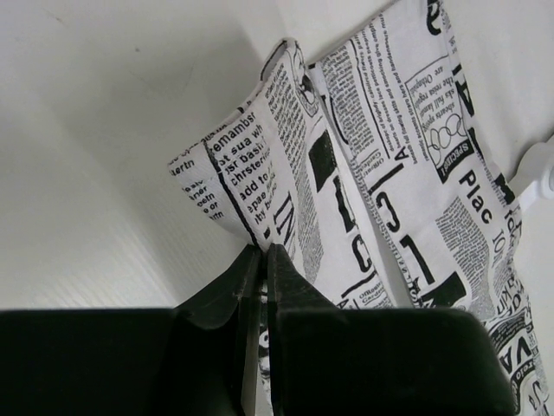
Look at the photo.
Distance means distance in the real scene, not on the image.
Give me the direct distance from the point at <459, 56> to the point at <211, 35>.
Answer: 21.7 cm
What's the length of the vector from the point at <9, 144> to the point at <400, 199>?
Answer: 27.5 cm
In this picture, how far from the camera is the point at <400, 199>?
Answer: 29.5 cm
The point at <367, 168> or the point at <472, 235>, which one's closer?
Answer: the point at <367, 168>
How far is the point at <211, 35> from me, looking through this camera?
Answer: 20.3 cm
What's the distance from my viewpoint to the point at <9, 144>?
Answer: 17.4 cm
